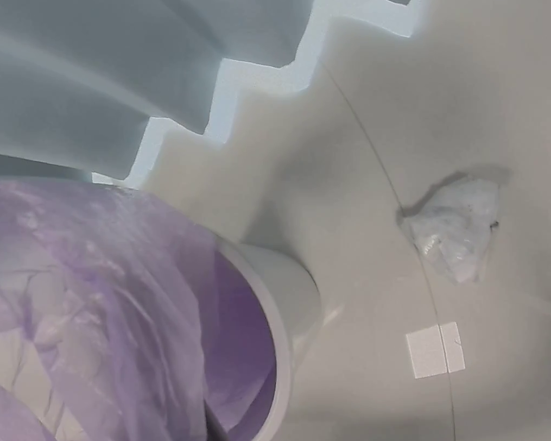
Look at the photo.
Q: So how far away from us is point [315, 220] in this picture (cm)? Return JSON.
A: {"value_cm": 42.3}
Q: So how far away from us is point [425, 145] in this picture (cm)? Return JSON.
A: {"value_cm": 37.9}
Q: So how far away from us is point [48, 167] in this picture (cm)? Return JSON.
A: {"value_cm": 46.0}
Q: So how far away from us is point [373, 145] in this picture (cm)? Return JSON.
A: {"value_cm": 40.2}
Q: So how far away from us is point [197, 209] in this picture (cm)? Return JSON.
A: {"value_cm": 49.4}
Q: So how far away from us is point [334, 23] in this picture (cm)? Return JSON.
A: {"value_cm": 42.8}
